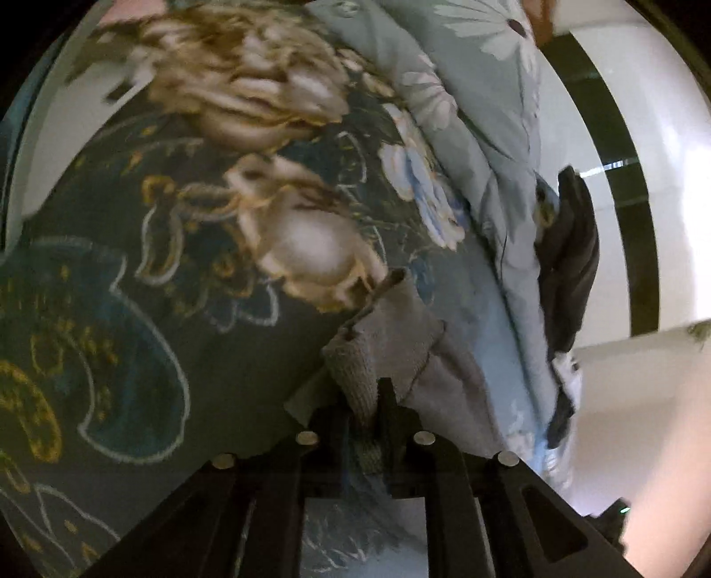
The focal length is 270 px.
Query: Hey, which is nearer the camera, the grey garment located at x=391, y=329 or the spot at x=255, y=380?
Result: That's the spot at x=255, y=380.
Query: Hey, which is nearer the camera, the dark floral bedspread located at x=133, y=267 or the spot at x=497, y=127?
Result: That's the dark floral bedspread located at x=133, y=267.
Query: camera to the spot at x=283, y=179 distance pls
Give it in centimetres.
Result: That's 13.4 cm.
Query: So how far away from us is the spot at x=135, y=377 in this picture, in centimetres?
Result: About 7.4 cm from the camera.
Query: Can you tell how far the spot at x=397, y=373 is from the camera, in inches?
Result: I'd estimate 6.3 in.
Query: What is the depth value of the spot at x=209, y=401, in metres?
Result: Roughly 0.093 m.
